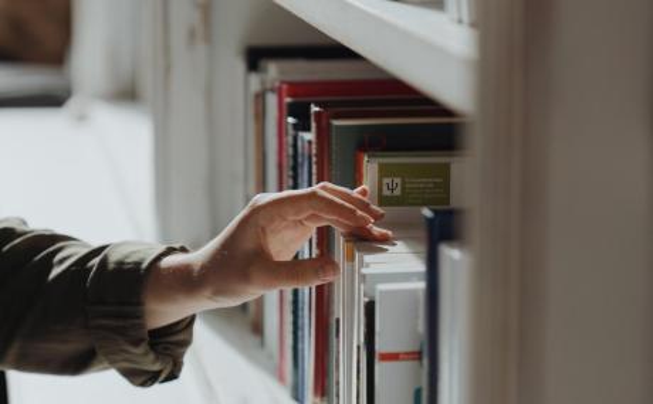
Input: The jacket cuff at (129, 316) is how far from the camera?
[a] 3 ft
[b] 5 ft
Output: b
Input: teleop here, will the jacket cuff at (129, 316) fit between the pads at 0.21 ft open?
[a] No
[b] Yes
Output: a
